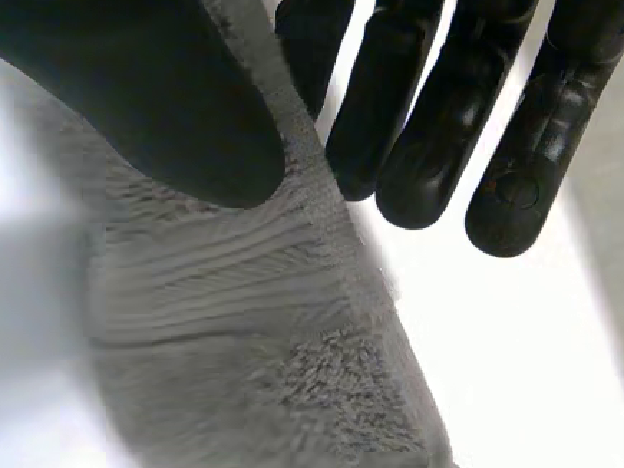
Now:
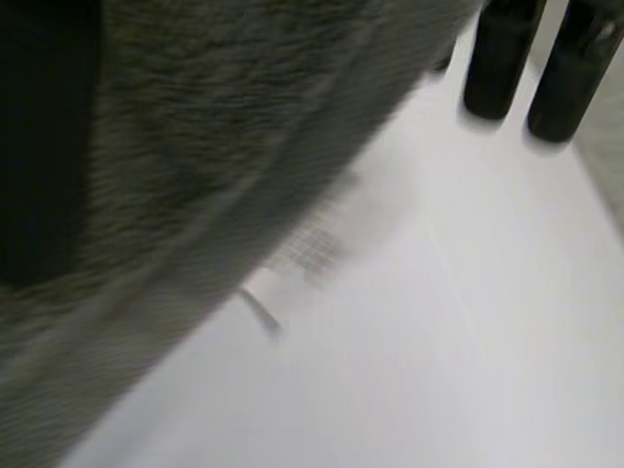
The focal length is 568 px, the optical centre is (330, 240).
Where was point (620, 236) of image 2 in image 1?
[618, 398]
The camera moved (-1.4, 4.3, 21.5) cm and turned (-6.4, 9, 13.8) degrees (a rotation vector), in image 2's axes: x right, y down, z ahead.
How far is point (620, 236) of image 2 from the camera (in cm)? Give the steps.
Match in image 1: (618, 398)
Lens distortion: small
Without the rotation = (618, 398) rotated by (6.4, -9, -13.8) degrees = (529, 267)
Parallax in x = 529 - 620 = -91 px
Pixels from centre = 529 - 330 = 199 px
Depth = (focal length * move right - pixels from centre * move ahead) / parallax = (568 * (-1.4) - 199 * 21.5) / (-91) = (-795.2 - 4278.5) / (-91) = -5073.7 / (-91) = 55.8 cm
